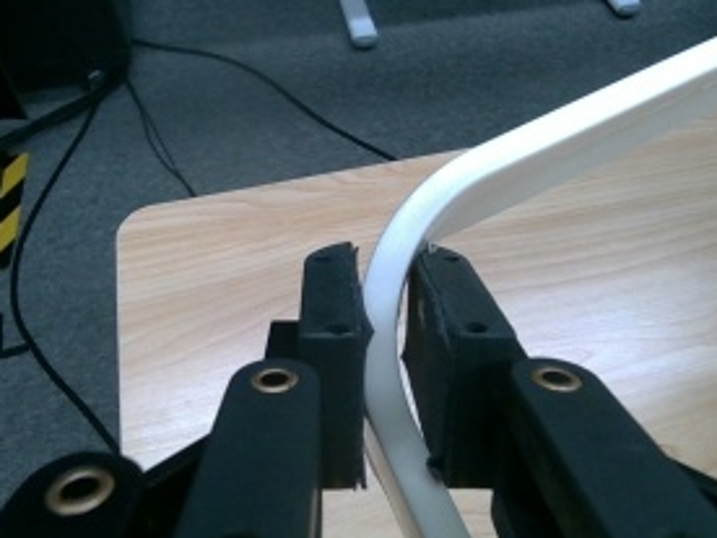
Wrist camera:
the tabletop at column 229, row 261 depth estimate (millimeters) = 371
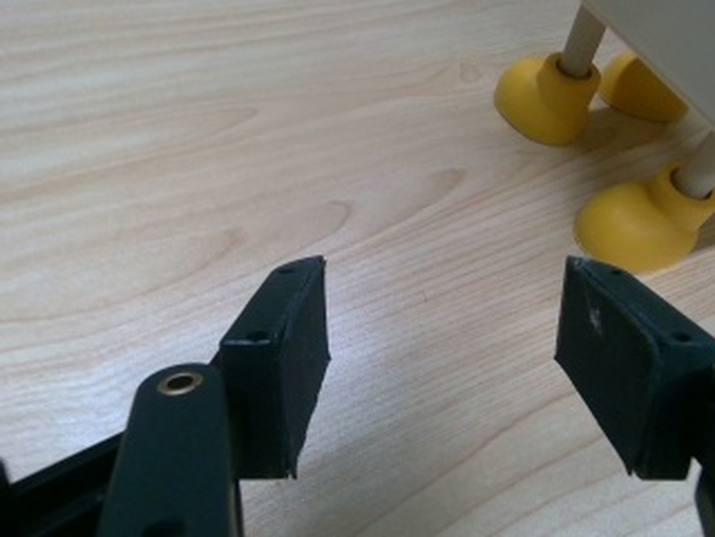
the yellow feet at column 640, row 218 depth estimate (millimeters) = 166
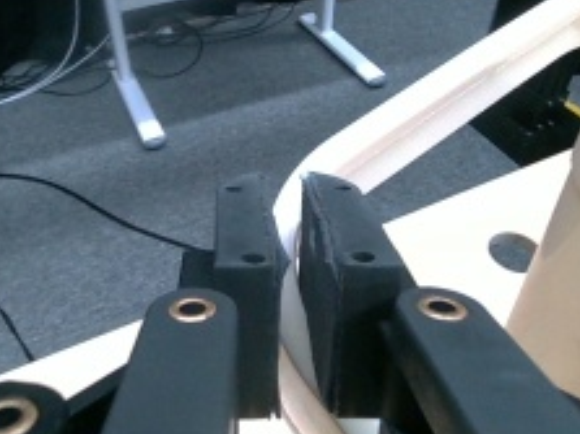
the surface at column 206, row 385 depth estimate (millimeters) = 58
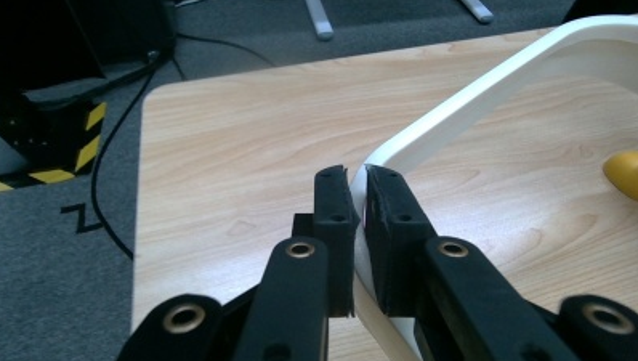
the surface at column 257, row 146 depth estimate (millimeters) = 305
